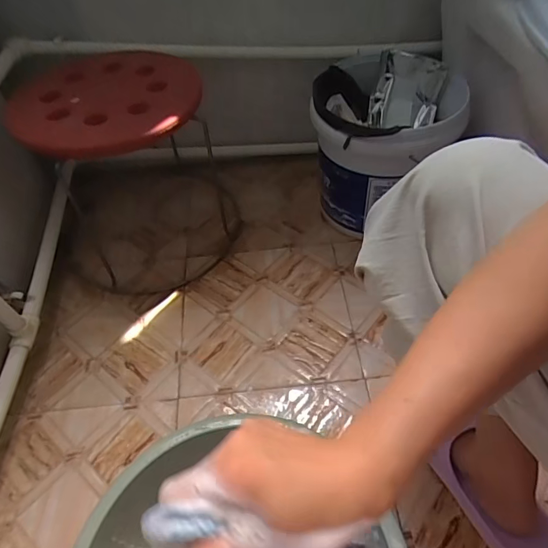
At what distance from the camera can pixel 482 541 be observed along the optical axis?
529 mm

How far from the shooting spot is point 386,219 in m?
0.371

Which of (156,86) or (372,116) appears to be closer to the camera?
(156,86)

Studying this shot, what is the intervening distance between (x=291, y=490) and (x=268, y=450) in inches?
0.95

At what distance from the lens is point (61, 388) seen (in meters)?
0.685

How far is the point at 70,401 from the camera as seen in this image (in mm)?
672

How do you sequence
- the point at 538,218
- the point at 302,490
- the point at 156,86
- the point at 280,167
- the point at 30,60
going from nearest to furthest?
the point at 302,490
the point at 538,218
the point at 156,86
the point at 30,60
the point at 280,167

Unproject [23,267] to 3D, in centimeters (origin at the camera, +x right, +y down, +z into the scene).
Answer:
(-46.8, -1.2, 79.6)

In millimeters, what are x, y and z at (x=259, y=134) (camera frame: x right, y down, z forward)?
(-32, -317, 967)

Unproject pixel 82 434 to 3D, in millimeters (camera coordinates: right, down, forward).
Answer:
(-288, 242, 640)

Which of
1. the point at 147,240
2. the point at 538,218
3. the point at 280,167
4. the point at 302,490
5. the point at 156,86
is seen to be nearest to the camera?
the point at 302,490

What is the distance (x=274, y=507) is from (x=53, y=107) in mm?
660

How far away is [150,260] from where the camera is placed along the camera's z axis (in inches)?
33.92

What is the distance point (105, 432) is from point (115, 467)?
58 millimetres

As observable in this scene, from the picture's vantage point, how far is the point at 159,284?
0.807 m

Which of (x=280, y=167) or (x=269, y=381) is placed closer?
(x=269, y=381)

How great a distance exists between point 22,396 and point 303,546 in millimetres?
615

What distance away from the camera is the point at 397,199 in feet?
1.211

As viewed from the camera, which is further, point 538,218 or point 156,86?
point 156,86

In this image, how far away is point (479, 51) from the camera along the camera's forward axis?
74.7cm

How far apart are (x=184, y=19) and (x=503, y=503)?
107.7 cm

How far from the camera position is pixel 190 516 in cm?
21.9

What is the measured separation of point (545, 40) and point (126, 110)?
2.151 ft
